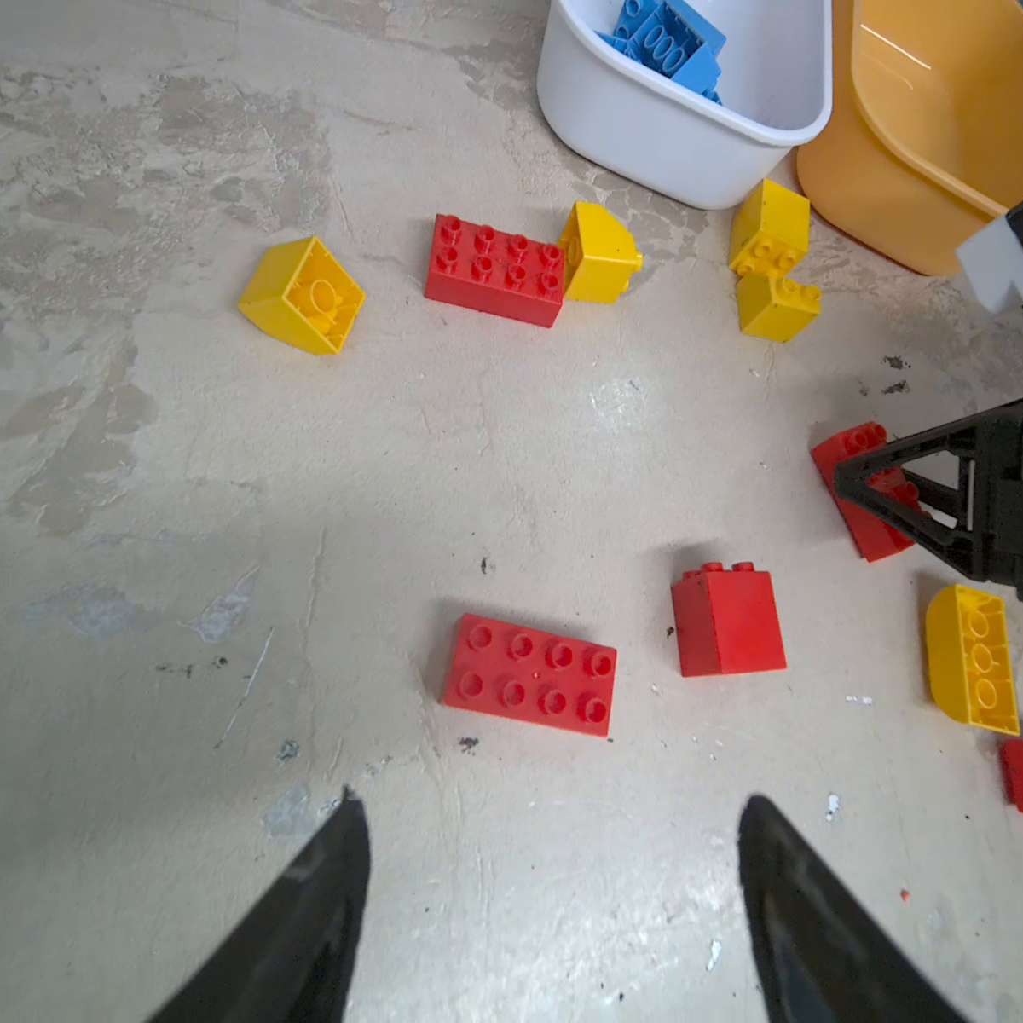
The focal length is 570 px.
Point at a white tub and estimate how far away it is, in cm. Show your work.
Pixel: (690, 147)
Edge pixels: (540, 104), (831, 104)
Size in pixels = 831 − 540 = 291 px
Real size ≈ 15.6 cm
Depth = focal length × real size ÷ size in pixels = 570 × 15.6 ÷ 291 = 30.6 cm
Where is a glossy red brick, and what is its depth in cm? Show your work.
Pixel: (731, 641)
Edge pixels: (675, 623), (776, 613)
Size in pixels = √((776 − 675)² + (623 − 613)²) = 101 px
Real size ≈ 4.3 cm
Depth = focal length × real size ÷ size in pixels = 570 × 4.3 ÷ 101 = 24.3 cm
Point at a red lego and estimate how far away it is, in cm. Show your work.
Pixel: (492, 271)
Edge pixels: (430, 255), (563, 286)
Size in pixels = √((563 − 430)² + (286 − 255)²) = 137 px
Real size ≈ 6.2 cm
Depth = focal length × real size ÷ size in pixels = 570 × 6.2 ÷ 137 = 25.8 cm
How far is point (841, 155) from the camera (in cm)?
34.3
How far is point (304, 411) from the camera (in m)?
0.240
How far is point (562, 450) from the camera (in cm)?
27.2
